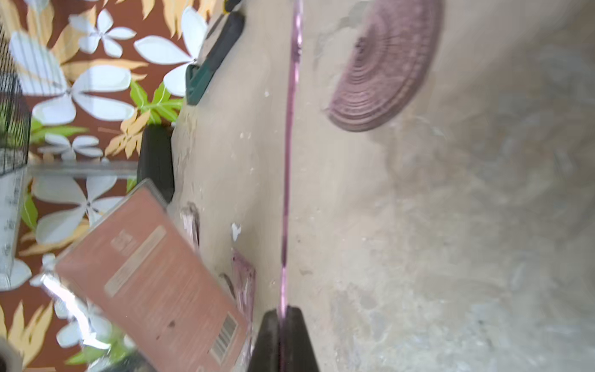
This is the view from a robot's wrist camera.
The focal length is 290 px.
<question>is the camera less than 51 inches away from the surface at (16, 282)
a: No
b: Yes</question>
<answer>b</answer>
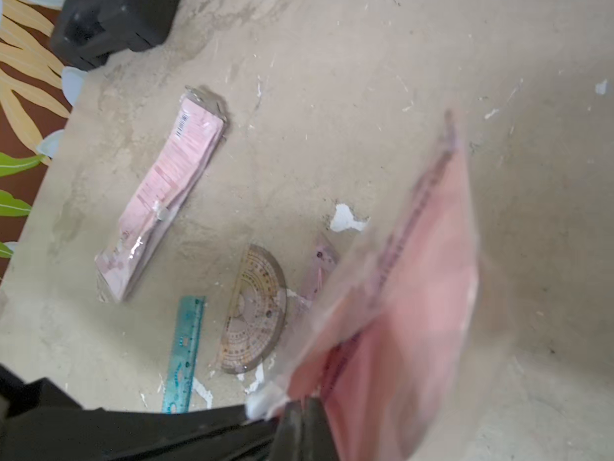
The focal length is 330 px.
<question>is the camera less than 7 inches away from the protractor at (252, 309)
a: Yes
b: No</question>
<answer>b</answer>
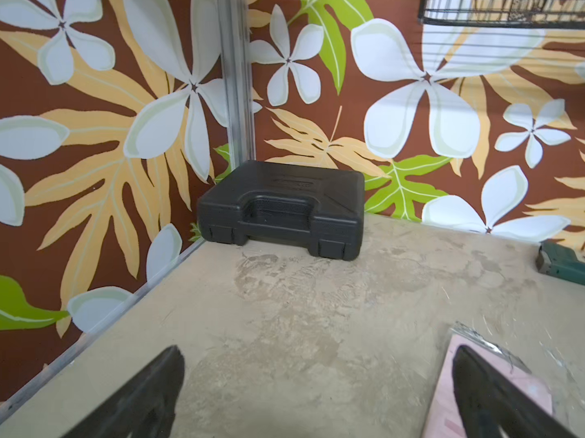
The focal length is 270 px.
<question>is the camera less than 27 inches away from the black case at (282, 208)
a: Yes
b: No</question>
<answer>a</answer>
